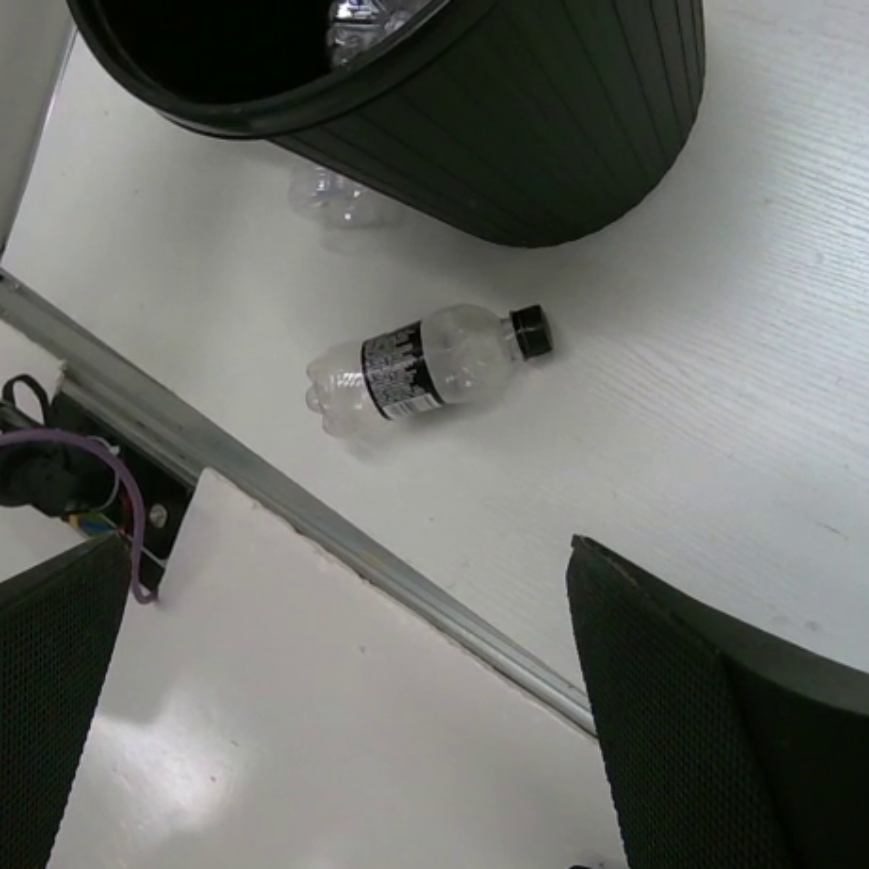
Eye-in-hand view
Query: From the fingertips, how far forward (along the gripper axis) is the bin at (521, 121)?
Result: 20.4 cm
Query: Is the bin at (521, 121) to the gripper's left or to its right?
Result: right
